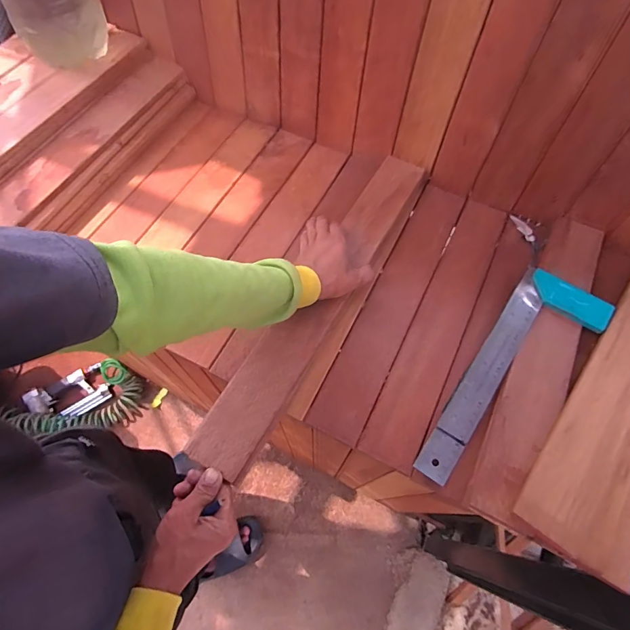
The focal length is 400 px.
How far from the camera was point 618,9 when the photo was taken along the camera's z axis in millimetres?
398

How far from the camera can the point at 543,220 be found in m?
0.59

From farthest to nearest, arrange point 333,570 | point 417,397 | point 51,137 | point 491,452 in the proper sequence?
1. point 333,570
2. point 51,137
3. point 417,397
4. point 491,452

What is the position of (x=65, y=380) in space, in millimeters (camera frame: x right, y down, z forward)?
(-817, 214, 1314)

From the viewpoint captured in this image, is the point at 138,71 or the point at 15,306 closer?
the point at 15,306

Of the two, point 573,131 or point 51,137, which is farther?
point 51,137

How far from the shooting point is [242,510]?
116.4 centimetres

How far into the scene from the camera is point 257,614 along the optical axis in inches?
41.43

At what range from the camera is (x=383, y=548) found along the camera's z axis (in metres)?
1.13

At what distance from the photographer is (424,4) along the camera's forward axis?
470 mm

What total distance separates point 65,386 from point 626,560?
1446 millimetres

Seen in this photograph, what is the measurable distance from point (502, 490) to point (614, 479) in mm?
115

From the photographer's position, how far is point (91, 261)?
268 mm

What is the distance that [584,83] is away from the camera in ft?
1.50

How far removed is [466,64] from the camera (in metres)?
0.49

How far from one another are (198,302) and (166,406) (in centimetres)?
108.5

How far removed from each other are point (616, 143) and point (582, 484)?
397mm

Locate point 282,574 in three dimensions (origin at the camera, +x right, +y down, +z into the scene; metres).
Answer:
(-0.088, 0.707, 1.096)

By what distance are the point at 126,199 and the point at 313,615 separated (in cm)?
110.7

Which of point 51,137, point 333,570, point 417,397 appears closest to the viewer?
point 417,397

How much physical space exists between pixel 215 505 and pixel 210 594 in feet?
2.94

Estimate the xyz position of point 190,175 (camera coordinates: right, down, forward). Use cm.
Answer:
(-19.8, -22.2, 63.9)
